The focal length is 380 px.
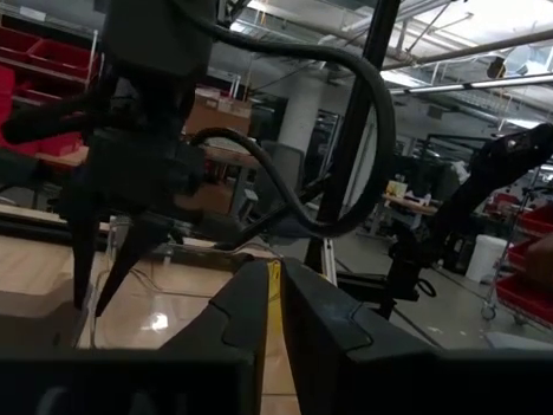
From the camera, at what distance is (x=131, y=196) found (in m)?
0.243

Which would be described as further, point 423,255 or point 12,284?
point 423,255

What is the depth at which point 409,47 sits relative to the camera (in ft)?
16.159

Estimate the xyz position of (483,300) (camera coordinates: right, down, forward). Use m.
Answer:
(2.224, 1.008, 4.283)

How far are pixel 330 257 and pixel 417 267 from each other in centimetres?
23.6

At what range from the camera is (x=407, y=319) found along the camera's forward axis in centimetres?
309.0

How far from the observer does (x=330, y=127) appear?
5.237m

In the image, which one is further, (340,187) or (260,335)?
(340,187)

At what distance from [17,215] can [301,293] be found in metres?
0.793

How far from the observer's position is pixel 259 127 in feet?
16.678

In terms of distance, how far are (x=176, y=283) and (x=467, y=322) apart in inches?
135.88

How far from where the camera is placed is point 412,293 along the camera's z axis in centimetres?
93.1

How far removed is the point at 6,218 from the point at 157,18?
655mm

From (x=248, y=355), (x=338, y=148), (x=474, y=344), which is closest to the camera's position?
(x=248, y=355)

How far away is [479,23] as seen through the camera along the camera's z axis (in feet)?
14.657

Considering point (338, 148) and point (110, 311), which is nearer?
point (110, 311)

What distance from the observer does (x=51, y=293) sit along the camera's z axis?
19.58 inches

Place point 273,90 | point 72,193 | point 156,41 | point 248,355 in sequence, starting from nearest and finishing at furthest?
point 248,355 → point 156,41 → point 72,193 → point 273,90

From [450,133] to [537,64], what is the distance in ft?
3.859

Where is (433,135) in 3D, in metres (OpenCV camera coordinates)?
(2.120, -0.982, 5.401)

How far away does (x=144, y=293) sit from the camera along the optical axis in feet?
1.914

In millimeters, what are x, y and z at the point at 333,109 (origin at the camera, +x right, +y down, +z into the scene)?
(755, -1315, 5224)

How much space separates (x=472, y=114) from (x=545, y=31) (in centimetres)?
146.5
